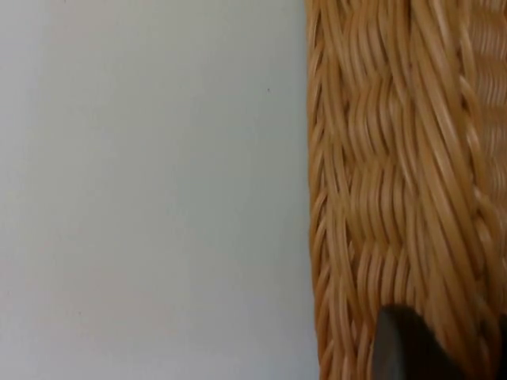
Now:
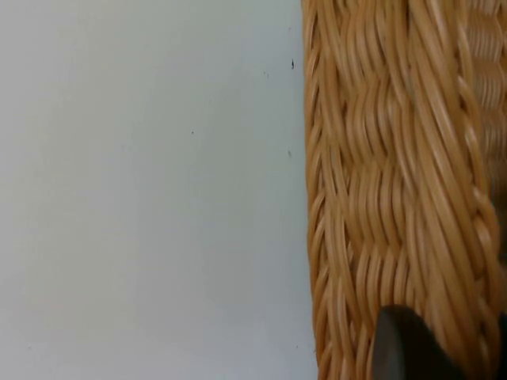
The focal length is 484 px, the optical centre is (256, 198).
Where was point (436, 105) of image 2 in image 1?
moved
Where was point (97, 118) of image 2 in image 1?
[164, 62]
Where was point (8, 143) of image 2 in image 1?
[67, 82]
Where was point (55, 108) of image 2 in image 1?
[120, 46]
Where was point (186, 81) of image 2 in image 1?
[262, 28]
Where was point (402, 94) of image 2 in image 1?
moved
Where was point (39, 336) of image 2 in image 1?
[89, 300]
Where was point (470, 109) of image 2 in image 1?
moved
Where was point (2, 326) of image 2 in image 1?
[50, 287]
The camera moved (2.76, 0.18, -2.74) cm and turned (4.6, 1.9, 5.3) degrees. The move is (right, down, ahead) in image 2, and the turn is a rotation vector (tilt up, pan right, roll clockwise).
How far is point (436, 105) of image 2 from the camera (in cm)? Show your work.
Match in image 1: it moved, so can't triangulate
Depth by eye ≈ 10.6 cm
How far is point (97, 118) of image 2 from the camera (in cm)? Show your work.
Match in image 1: (164, 62)
Lens distortion: small
With the camera's turn undone = (164, 62) rotated by (-4.6, -1.9, -5.3) degrees = (139, 112)
Disparity in x = 139 − 97 = 42 px
Pixels from centre = 139 − 256 = -117 px
Depth = (focal length × move right − pixels from centre × move ahead) / disparity = (484 × 2.76 − (-117) × (-2.74)) / 42 = (1335.84 − 320.58) / 42 = 1015.26 / 42 = 24.2 cm
